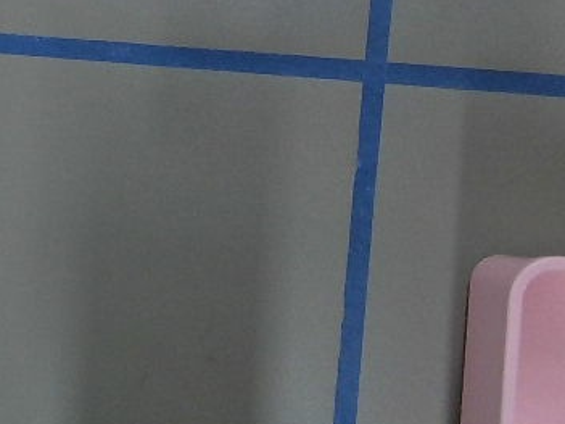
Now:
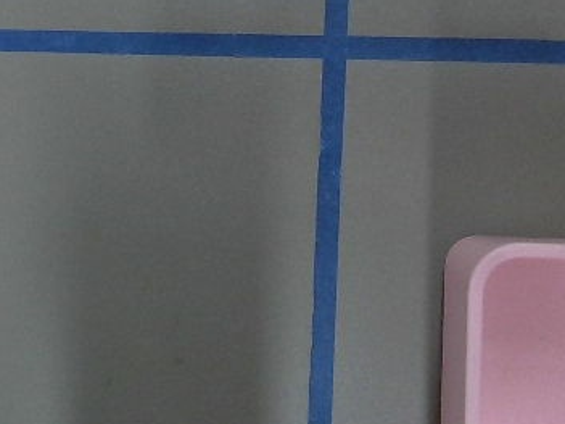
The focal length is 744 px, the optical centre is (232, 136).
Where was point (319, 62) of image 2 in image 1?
[359, 84]
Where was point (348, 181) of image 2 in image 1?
[381, 198]
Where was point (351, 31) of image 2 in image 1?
[391, 58]
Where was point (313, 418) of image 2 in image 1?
[338, 421]
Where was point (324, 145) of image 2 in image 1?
[360, 163]
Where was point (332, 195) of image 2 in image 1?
[366, 211]
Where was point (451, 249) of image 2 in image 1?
[477, 265]
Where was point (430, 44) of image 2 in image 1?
[464, 74]
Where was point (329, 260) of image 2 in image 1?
[360, 271]
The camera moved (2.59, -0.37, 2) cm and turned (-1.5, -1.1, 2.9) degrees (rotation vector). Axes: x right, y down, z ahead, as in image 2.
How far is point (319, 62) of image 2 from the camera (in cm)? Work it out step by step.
In image 1: (359, 84)
Lens distortion: small
Corrected for the turn = (359, 84) rotated by (1.5, 1.1, -2.9) degrees = (371, 57)
Shift in x = 371 − 319 = 52 px
Pixels from centre = 371 − 232 = 139 px
Depth = (focal length × move right − pixels from centre × move ahead) ÷ shift = (744 × 2.59 − 139 × 2) ÷ 52 = (1926.96 − 278) ÷ 52 = 1648.96 ÷ 52 = 31.7 cm
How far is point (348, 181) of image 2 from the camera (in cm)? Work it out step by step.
In image 1: (381, 198)
Lens distortion: small
Corrected for the turn = (381, 198) rotated by (1.5, 1.1, -2.9) degrees = (398, 171)
Shift in x = 398 − 348 = 50 px
Pixels from centre = 398 − 232 = 166 px
Depth = (focal length × move right − pixels from centre × move ahead) ÷ shift = (744 × 2.59 − 166 × 2) ÷ 50 = (1926.96 − 332) ÷ 50 = 1594.96 ÷ 50 = 31.9 cm
